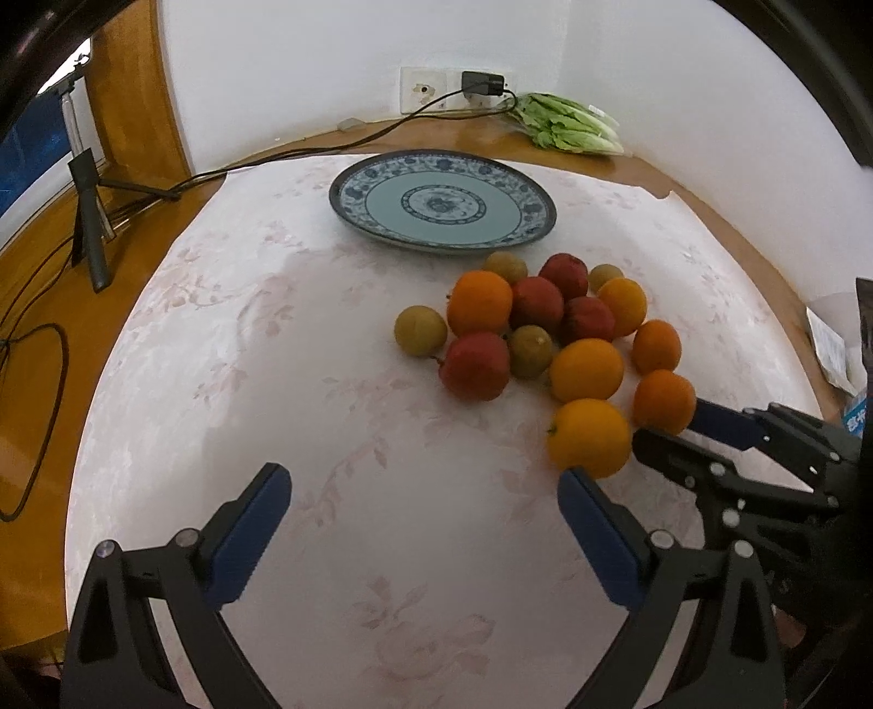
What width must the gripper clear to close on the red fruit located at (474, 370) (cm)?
About 2.8 cm
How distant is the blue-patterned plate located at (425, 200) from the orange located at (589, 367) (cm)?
About 18.7 cm
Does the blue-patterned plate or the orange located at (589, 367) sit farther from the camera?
The blue-patterned plate
